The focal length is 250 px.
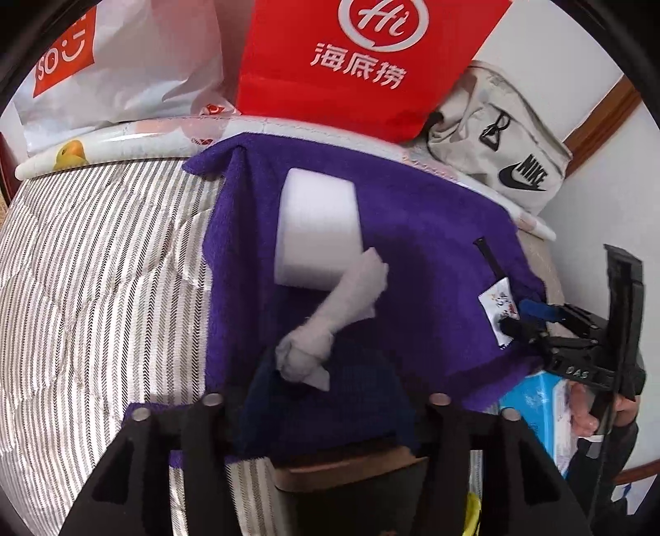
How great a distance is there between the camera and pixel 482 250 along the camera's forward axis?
260 millimetres

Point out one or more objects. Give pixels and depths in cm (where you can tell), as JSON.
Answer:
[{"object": "white plastic bag", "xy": [111, 62]}, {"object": "purple towel", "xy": [429, 264], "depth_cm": 21.7}, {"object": "red paper bag", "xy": [363, 62]}, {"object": "white sponge block", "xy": [316, 231], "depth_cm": 14.7}, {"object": "twisted white tissue", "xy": [330, 326], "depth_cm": 12.7}, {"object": "blue pack", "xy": [540, 408]}]

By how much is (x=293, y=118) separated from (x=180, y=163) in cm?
13.3

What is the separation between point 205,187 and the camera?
0.573 feet

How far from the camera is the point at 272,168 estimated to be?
6.73 inches

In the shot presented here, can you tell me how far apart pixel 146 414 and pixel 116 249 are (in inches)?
5.33

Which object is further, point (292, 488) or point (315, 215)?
point (315, 215)

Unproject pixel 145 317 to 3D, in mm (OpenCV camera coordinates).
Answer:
(-113, 19, 128)

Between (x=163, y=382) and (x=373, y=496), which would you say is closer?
(x=373, y=496)

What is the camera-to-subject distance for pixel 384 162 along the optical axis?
203 millimetres

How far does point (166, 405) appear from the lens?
0.370 feet

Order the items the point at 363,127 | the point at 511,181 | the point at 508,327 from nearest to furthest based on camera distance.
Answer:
the point at 508,327
the point at 363,127
the point at 511,181

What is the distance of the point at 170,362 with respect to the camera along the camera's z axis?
124mm

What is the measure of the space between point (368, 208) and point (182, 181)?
16.1 centimetres

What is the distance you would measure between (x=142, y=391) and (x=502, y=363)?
289 millimetres

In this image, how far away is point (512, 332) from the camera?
19.0 centimetres

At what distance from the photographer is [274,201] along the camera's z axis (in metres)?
0.179

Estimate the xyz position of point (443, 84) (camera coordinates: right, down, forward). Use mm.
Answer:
(132, -227, 194)
